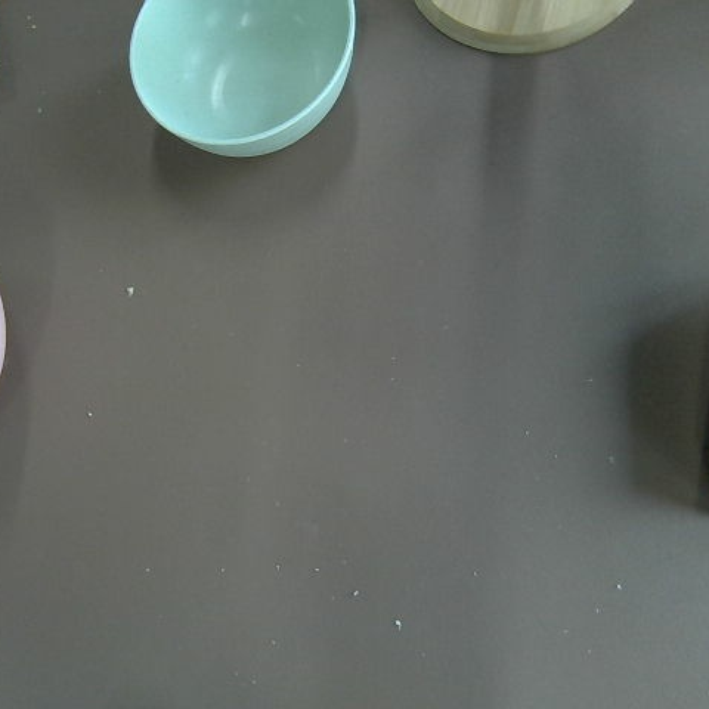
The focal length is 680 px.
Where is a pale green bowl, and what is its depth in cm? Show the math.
Position in the image: (240, 77)
Edge pixels: (132, 78), (346, 78)
Span in the image = 346 − 132 = 214 px
Real span ≈ 12.6 cm
Distance from the camera = focal length × real span / span in the image = 680 × 12.6 / 214 = 40.0 cm
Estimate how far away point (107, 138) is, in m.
0.466
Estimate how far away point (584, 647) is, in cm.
34.4
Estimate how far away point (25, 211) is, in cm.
47.0
